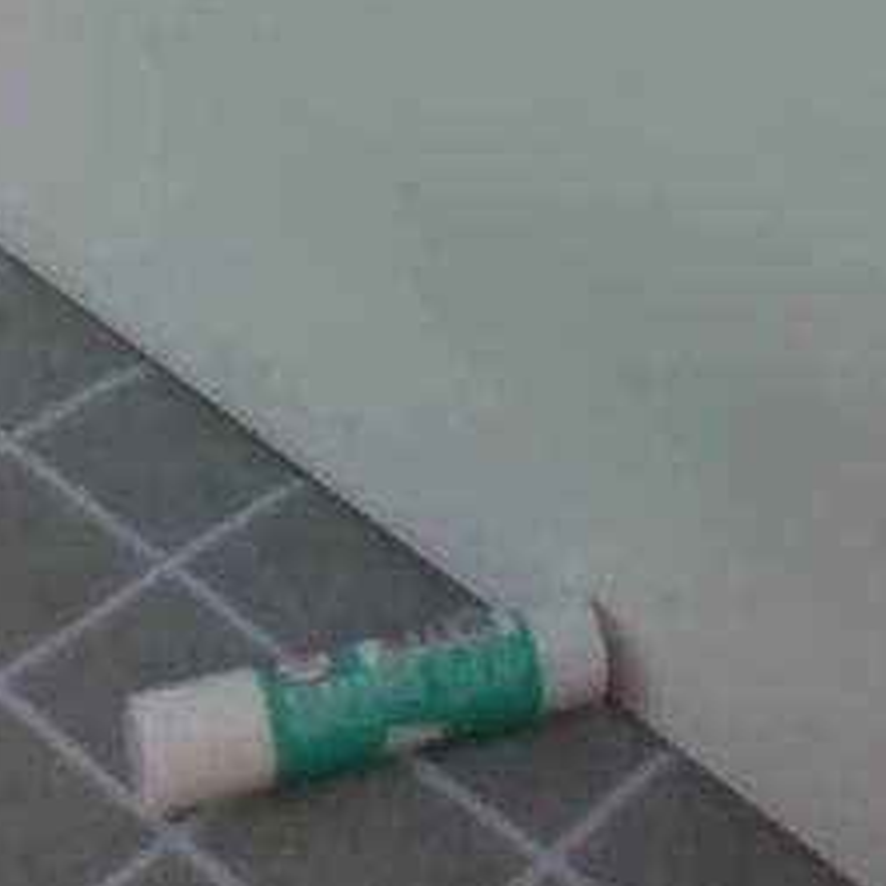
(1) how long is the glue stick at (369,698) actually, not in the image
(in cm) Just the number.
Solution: 8.2
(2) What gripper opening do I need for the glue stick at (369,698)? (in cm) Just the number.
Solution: 2.1
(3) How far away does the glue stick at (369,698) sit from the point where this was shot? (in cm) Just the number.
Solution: 36.2
